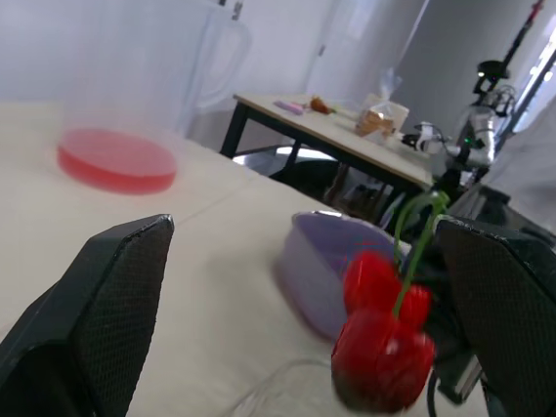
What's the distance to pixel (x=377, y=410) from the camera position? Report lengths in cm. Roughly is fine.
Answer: 10
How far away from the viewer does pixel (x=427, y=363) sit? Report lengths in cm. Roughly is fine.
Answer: 10
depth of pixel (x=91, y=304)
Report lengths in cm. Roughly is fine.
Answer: 6
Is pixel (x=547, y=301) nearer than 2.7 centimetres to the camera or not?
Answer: nope
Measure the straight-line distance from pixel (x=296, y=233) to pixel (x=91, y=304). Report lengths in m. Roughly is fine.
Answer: 0.35
